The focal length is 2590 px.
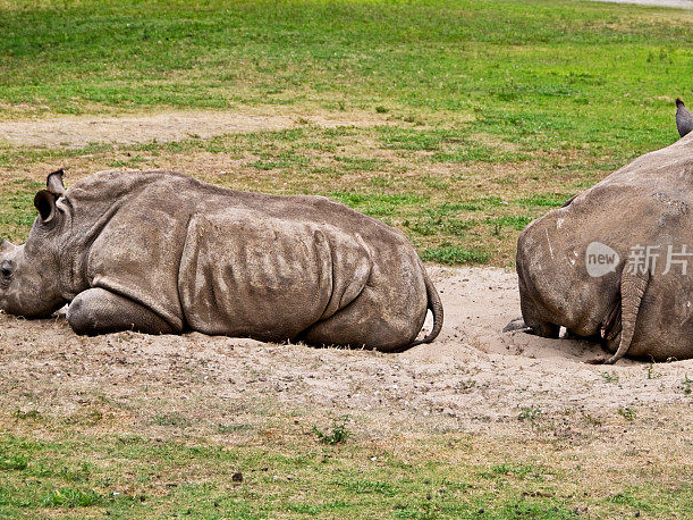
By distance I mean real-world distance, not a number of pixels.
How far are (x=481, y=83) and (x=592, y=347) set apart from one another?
94.4ft

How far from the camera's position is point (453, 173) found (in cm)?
3470

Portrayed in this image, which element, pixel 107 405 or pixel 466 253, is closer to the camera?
pixel 107 405

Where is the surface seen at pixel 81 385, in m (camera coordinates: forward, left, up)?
(16.53, 1.69, -0.80)

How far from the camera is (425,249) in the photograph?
26866 mm

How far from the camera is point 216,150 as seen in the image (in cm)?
3603

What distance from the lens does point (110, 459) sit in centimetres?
1424

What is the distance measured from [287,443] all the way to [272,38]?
136 ft

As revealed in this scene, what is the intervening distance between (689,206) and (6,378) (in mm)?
5735

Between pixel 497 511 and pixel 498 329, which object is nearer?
pixel 497 511

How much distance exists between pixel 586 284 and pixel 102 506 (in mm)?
7623

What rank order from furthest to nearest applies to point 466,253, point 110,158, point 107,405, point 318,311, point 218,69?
point 218,69 → point 110,158 → point 466,253 → point 318,311 → point 107,405

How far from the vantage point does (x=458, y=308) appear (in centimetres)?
2319

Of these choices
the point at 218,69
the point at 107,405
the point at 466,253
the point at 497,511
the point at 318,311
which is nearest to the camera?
the point at 497,511

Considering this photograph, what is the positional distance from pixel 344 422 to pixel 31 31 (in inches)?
1612

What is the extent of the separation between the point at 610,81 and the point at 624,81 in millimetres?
268

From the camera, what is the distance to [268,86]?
154ft

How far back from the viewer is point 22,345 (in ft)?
59.3

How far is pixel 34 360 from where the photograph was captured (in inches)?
684

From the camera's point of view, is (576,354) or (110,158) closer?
(576,354)

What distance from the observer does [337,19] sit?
62.2 metres

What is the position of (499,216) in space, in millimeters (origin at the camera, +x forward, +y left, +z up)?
(30071, -1778, 507)

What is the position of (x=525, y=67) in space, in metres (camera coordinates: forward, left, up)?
(53.26, -3.69, 3.96)
